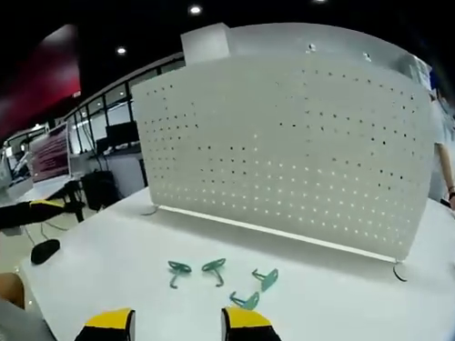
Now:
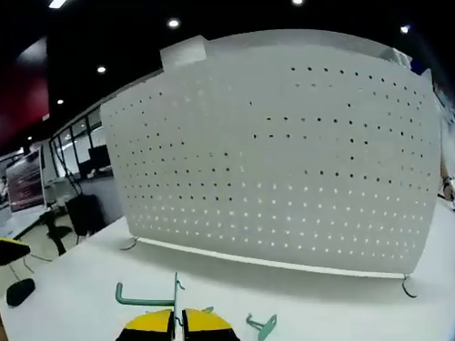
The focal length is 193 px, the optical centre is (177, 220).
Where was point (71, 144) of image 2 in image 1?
[87, 121]
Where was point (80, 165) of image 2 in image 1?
[96, 142]
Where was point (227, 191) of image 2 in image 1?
[242, 167]
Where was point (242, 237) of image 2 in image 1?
[252, 207]
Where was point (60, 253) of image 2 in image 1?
[79, 220]
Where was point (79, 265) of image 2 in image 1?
[102, 228]
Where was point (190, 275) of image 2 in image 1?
[204, 237]
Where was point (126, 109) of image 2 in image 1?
[156, 91]
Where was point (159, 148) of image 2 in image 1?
[185, 127]
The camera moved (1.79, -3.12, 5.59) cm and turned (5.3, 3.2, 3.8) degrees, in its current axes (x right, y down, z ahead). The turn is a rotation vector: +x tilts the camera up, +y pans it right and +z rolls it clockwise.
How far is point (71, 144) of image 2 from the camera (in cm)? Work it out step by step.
In image 1: (87, 121)
Lens distortion: too large to triangulate
Depth: about 494.0 cm
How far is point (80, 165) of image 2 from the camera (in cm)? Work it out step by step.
In image 1: (96, 142)
Lens distortion: too large to triangulate
Depth: about 249.6 cm
